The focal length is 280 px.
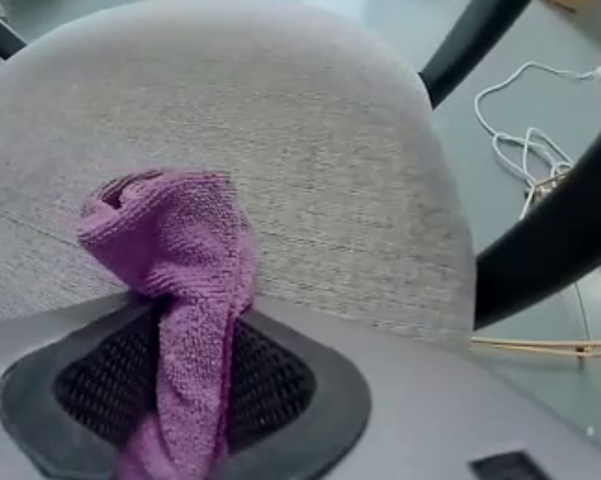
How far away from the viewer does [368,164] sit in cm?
14.7

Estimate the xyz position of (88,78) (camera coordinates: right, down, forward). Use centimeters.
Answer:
(-15.3, -11.6, 14.2)

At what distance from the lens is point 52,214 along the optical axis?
0.117 metres

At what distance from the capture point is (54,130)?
12.8 centimetres

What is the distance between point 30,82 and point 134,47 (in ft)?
0.345

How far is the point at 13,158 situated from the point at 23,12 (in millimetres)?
1865

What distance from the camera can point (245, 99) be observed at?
15.0 centimetres

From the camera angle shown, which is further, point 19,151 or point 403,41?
point 403,41

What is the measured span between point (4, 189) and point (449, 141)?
846 mm

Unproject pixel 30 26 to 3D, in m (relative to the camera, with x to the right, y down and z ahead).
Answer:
(-1.276, -1.005, 0.658)

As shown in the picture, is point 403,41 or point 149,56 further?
point 403,41

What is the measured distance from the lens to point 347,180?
0.470ft

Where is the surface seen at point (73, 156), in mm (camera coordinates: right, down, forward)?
(-136, -44, 127)

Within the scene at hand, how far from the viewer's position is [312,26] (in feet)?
0.569

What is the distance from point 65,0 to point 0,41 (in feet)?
4.695

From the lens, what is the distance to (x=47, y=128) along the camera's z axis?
0.128 meters

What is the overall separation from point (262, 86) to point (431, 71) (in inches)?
5.81

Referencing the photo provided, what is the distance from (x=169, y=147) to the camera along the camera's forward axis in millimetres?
137

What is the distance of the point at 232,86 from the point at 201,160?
0.185ft

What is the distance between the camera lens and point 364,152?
0.148 meters

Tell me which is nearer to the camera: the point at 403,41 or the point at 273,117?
the point at 273,117
